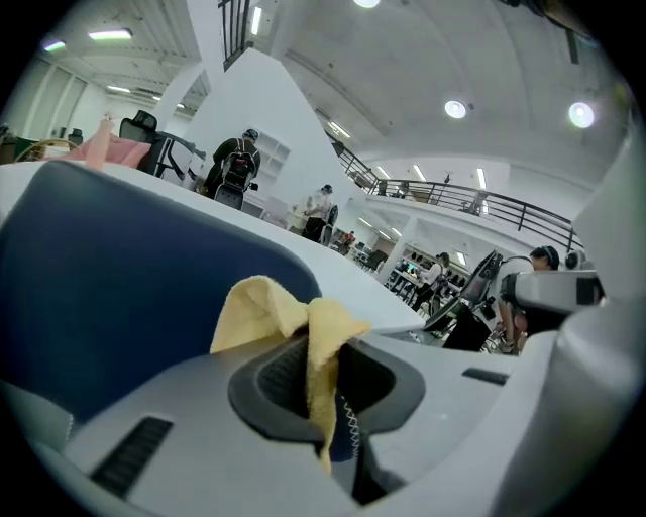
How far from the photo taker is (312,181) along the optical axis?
3387 mm

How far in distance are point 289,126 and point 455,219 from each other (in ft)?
15.23

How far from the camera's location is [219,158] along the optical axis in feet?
4.55

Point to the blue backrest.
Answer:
(121, 272)

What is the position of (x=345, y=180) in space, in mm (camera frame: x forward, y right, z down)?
(3911, 712, -2089)

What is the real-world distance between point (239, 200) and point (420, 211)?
489.9 centimetres

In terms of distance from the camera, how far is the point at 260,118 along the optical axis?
7.382 feet

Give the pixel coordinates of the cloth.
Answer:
(267,313)

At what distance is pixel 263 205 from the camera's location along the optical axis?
273.7 cm

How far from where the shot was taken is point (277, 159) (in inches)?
106.52

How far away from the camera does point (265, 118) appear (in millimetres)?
2289

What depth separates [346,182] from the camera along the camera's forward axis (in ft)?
13.02

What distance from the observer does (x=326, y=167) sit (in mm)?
3424

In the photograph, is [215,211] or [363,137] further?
[363,137]

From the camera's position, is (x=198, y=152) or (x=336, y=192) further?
(x=336, y=192)

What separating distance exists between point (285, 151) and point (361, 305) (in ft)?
11.10

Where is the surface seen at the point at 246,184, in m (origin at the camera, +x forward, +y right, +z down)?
(1.557, -0.839, -0.824)

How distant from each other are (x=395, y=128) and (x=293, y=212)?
21.458 feet
